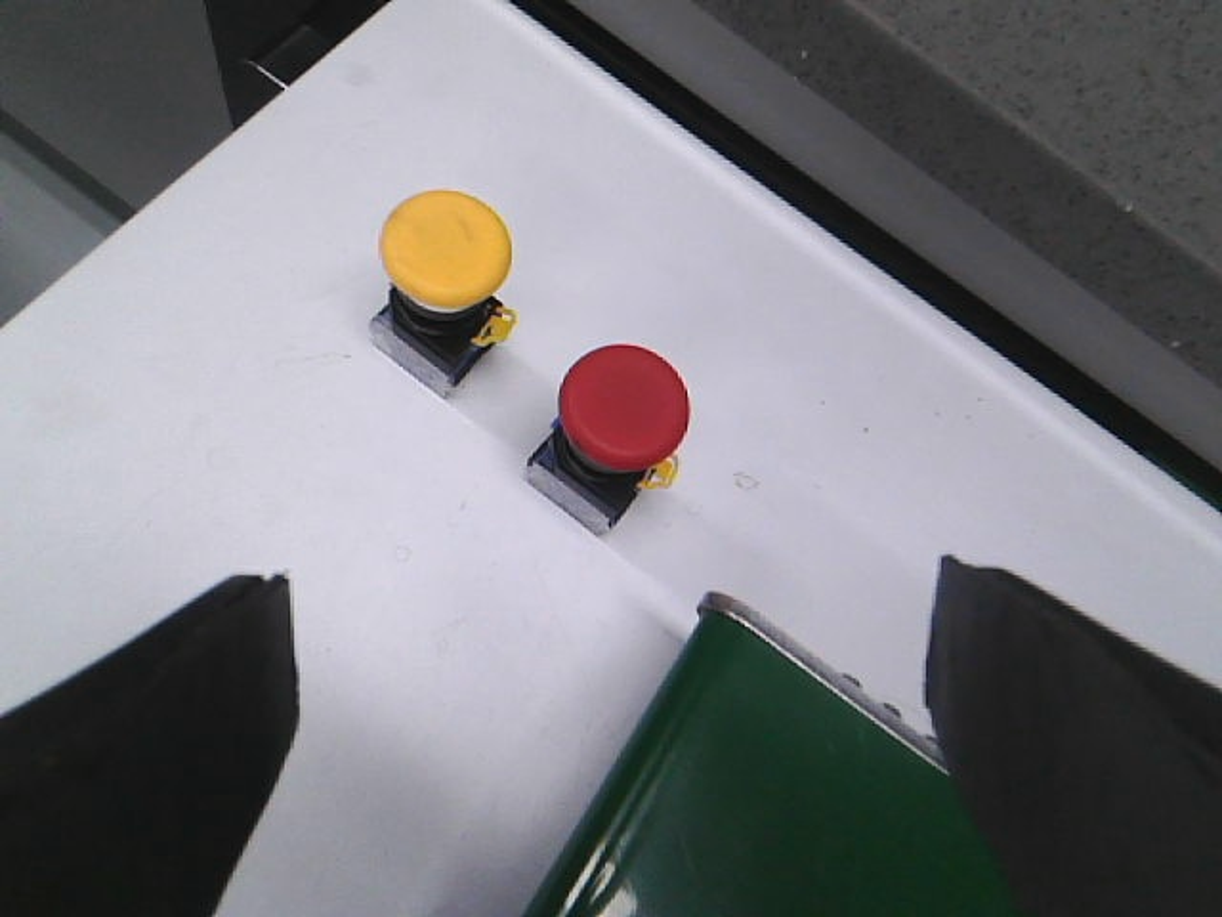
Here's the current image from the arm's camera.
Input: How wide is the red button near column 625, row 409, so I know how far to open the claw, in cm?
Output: 3.7
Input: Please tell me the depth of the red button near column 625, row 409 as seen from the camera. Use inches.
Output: 10.6
